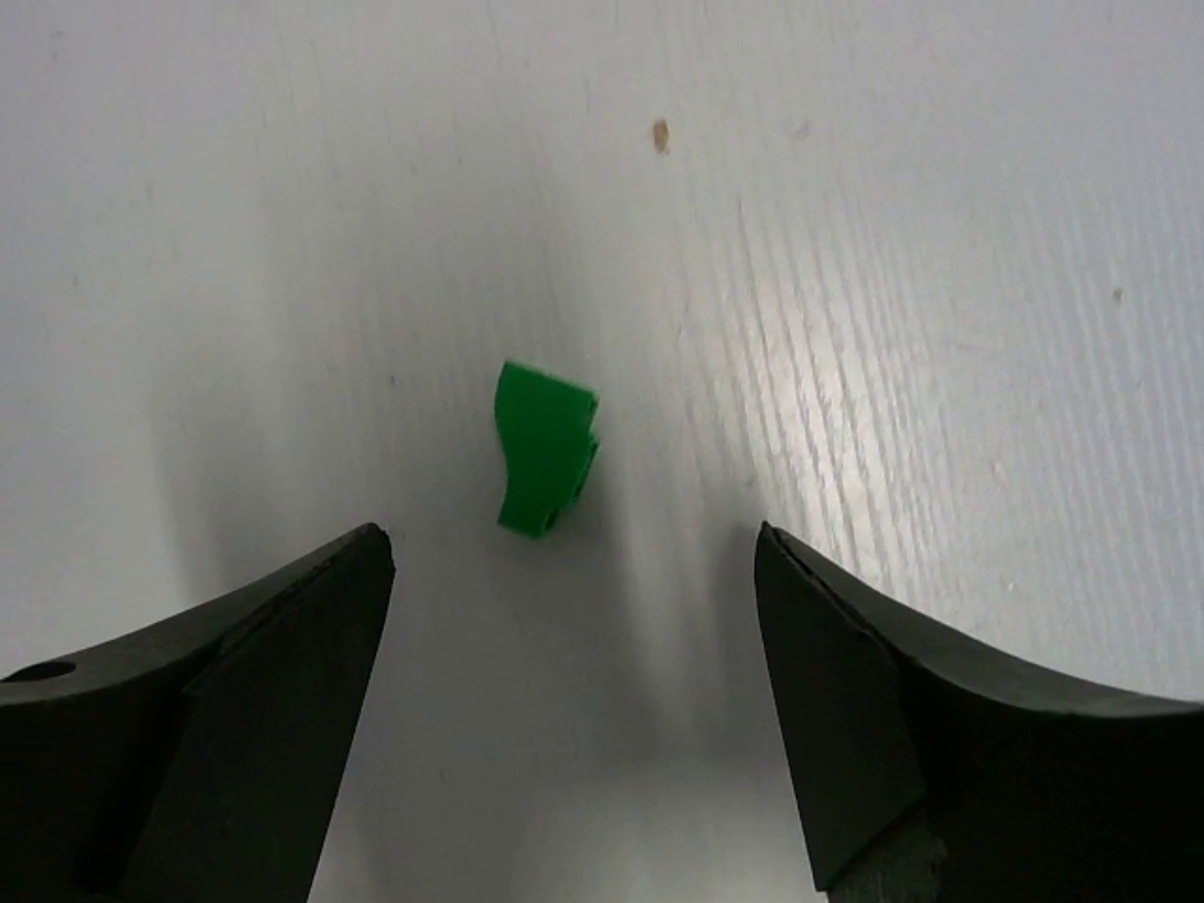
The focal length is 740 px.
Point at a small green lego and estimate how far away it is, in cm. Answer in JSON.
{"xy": [540, 412], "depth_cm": 14.9}
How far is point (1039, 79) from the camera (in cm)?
15.2
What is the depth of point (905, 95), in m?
0.154
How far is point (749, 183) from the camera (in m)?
0.157
